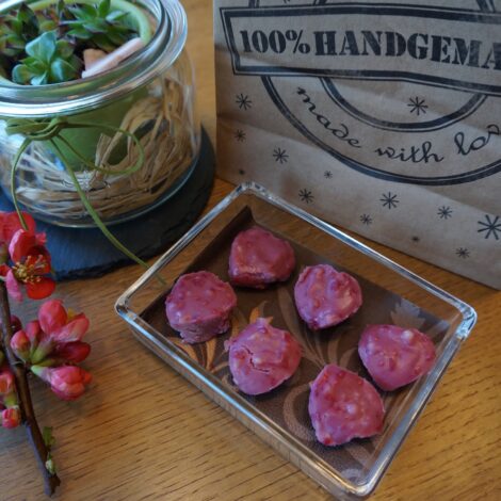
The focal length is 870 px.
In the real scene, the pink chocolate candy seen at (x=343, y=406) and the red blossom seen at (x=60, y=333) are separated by 11.6 centimetres, point to point.
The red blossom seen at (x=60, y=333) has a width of 2.0 centimetres.
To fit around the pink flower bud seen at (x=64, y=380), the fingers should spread 1.3 centimetres.
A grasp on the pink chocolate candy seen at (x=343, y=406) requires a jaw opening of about 2.8 centimetres.
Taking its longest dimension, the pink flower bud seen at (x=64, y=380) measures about 2.2 centimetres.
